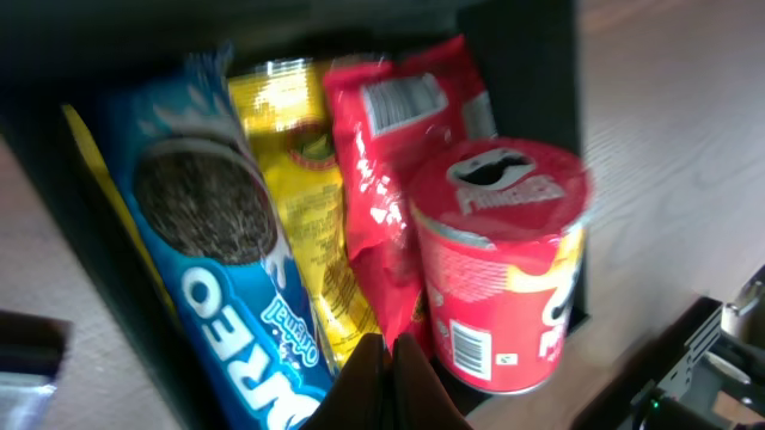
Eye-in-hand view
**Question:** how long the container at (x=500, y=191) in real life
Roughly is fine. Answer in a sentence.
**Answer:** The actual length of the container at (x=500, y=191) is close to 116 mm.

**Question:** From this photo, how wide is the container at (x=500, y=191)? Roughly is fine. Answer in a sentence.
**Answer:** In reality, the container at (x=500, y=191) is 59 mm wide.

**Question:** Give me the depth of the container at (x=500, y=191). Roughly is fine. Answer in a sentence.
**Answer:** From the lens, the container at (x=500, y=191) is about 148 mm away.

